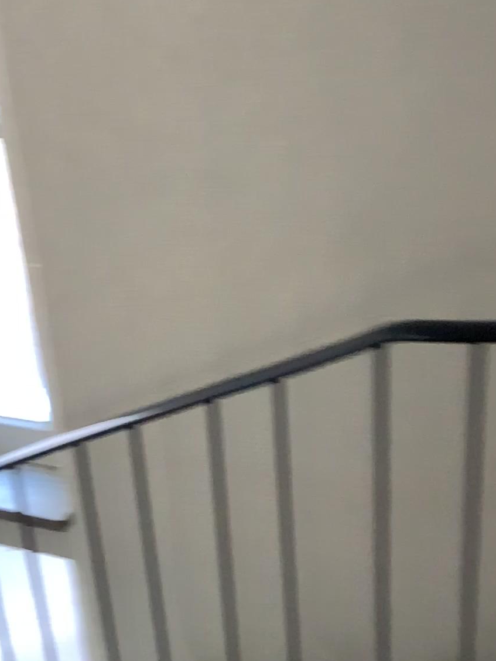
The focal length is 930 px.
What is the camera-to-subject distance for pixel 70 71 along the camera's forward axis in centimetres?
182

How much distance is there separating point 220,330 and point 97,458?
0.54 meters

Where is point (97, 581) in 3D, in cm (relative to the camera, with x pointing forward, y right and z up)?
(246, -38, -64)

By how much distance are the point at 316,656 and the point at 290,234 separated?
108 centimetres

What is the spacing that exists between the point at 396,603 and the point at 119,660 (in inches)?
33.2

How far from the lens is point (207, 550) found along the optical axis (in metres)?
2.29

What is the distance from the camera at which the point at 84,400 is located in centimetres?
222

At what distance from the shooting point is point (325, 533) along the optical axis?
6.98 feet

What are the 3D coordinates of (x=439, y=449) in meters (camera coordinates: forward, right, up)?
(1.92, 0.39, -0.24)

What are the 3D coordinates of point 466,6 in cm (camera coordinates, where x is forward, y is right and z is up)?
(149, 36, 53)

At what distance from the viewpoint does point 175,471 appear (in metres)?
2.21

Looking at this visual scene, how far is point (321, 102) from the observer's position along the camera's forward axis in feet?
5.43

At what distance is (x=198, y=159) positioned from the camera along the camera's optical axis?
1801mm

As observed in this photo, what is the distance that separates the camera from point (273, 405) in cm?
193

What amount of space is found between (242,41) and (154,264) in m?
0.53

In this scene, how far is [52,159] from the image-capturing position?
1.94 metres

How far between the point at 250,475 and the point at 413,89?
964mm
